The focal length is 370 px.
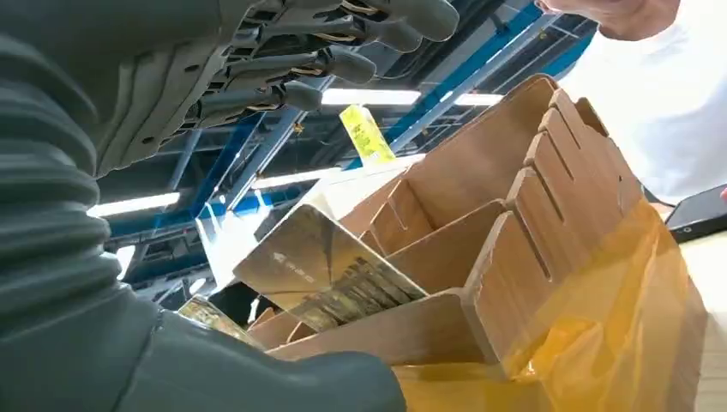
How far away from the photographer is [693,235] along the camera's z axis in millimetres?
306

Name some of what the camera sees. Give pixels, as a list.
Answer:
- card [318,269]
